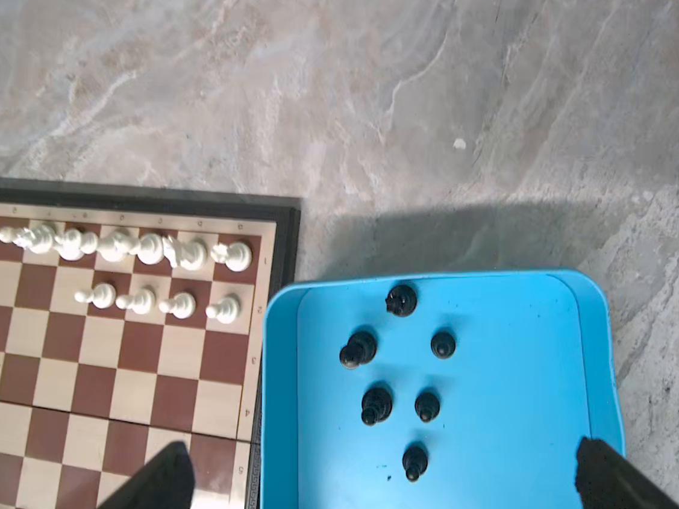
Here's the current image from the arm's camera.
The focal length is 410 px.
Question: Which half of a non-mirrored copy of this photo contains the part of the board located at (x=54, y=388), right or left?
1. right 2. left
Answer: 2. left

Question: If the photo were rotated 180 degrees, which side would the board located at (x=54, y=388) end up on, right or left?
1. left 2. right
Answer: 2. right

